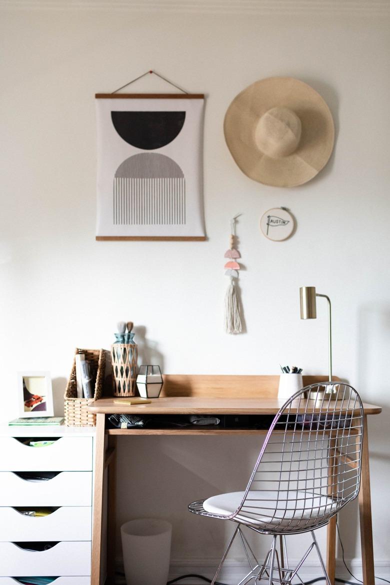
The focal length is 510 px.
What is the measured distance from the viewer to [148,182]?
2.50 meters

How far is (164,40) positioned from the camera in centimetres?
254

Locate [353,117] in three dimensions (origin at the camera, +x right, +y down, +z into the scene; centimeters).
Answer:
(79, -87, 254)

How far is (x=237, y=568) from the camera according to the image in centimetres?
234

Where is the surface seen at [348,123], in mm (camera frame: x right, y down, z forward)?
(760, -837, 2541)

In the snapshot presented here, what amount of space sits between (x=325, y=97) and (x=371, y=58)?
11.9 inches

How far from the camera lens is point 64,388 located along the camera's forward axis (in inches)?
95.7

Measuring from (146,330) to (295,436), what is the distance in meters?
0.84

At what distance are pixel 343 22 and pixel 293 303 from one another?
4.66 feet

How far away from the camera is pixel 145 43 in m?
2.54

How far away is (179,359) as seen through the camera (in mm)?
2457

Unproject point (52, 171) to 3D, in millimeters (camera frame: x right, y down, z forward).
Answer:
(-698, -593, 2514)

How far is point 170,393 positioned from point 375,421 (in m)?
0.98

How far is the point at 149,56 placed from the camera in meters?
2.54

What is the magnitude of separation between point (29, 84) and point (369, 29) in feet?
5.60

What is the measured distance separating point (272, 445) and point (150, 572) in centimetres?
73

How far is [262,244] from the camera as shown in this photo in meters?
2.50

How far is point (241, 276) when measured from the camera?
249 cm
